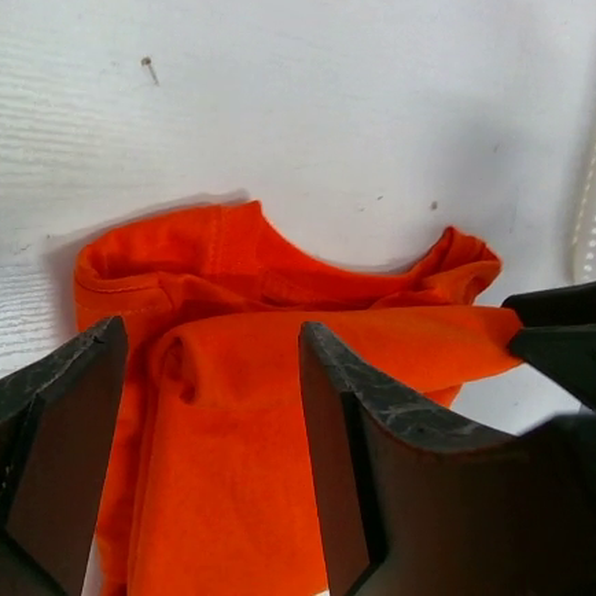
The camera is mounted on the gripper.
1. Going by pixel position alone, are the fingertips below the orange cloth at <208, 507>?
no
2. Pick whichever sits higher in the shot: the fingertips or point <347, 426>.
the fingertips
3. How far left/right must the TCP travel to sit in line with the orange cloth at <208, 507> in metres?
0.003 left
